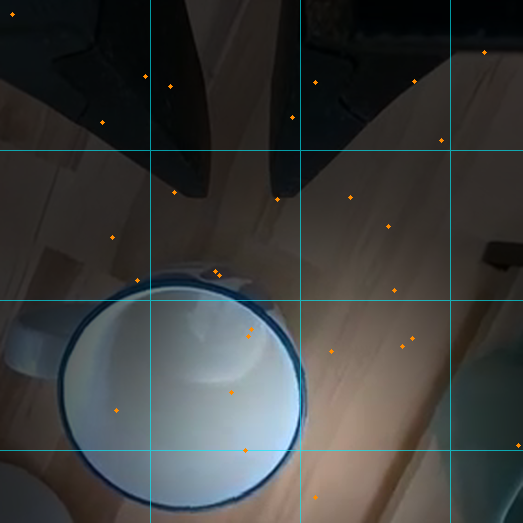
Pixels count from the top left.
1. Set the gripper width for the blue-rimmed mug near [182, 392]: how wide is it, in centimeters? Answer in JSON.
{"answer_cm": 8.4}
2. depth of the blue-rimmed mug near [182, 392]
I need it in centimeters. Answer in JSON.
{"answer_cm": 28.8}
